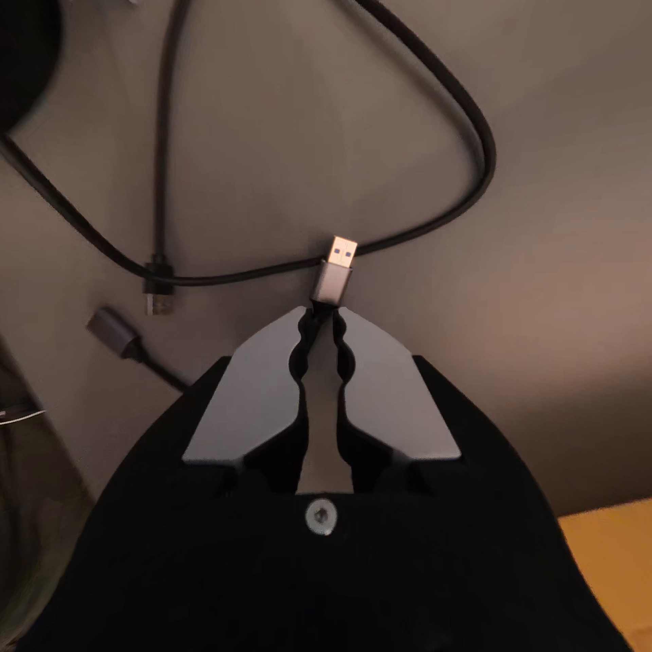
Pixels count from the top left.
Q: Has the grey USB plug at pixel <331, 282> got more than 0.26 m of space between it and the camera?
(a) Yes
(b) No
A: b
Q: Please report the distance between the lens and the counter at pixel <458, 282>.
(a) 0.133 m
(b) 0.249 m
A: a
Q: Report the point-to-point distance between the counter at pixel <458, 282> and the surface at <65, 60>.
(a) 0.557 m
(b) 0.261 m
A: b
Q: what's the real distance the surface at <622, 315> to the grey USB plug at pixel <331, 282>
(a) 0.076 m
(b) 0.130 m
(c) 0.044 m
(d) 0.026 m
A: b
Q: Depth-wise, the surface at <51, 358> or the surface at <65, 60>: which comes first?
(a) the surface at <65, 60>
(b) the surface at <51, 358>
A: a
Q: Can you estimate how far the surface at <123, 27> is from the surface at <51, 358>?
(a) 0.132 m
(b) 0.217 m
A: b
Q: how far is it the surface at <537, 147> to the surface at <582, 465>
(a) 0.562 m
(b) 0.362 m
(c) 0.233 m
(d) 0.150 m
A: d
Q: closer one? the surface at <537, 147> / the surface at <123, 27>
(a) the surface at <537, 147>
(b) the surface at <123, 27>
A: a
